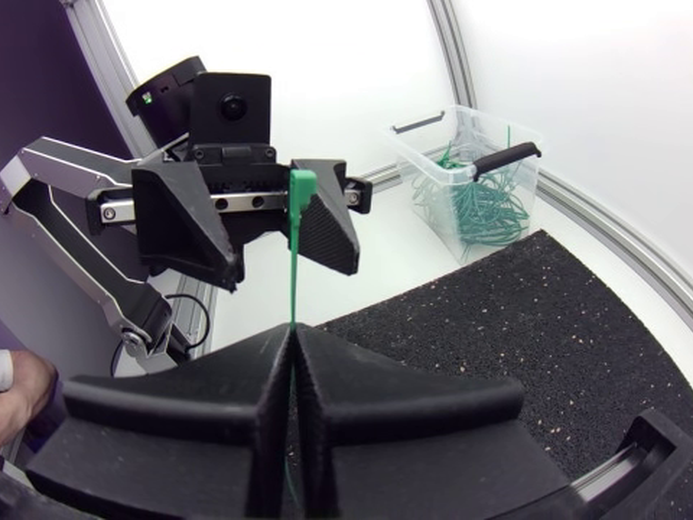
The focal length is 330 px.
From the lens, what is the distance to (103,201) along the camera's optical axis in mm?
130

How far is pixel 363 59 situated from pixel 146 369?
2.374 feet

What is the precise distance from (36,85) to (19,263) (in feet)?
2.796

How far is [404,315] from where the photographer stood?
44.3 cm

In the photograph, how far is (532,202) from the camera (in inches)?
17.55

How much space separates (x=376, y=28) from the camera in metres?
0.588

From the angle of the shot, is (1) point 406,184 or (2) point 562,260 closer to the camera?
(2) point 562,260

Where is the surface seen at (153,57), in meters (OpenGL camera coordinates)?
(-0.387, 0.426, -0.500)

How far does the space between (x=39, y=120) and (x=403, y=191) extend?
1.568 m

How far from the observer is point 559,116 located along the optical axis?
1.520ft

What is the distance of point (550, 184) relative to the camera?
53.3cm

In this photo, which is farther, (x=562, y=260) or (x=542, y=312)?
(x=562, y=260)

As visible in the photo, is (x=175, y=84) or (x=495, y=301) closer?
(x=175, y=84)

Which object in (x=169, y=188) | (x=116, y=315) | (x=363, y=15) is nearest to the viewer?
(x=169, y=188)

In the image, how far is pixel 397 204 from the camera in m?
0.701

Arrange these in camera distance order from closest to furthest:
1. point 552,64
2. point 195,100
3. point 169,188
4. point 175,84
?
point 169,188
point 195,100
point 175,84
point 552,64

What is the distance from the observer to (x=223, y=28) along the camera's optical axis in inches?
20.16

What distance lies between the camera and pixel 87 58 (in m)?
0.425

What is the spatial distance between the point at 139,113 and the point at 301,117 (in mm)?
527

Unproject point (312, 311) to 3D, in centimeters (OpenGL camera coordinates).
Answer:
(-5.2, -8.1, -51.3)

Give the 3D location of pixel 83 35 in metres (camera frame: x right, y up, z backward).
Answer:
(-0.528, 0.472, -0.391)

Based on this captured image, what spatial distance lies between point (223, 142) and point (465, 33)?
2.305 feet

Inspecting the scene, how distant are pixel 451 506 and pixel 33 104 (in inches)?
69.44
